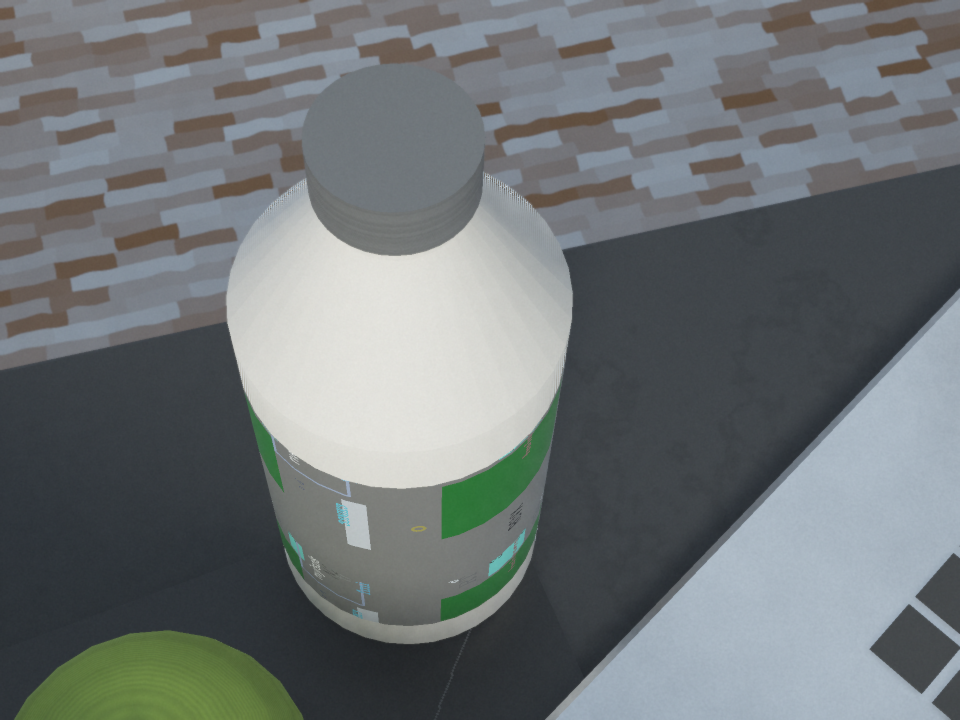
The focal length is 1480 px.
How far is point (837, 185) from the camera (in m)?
1.23
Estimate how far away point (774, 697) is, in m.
0.36
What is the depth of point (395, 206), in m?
0.24
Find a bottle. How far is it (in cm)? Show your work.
Pixel: (402, 359)
Endpoints: (245, 392), (571, 311)
Size in pixels = √((571 - 245)² + (392 - 311)²) = 336 px
Physical size ≈ 6.4 cm
Distance = focal length · physical size / size in pixels = 1480 · 6.4 / 336 = 28.2 cm
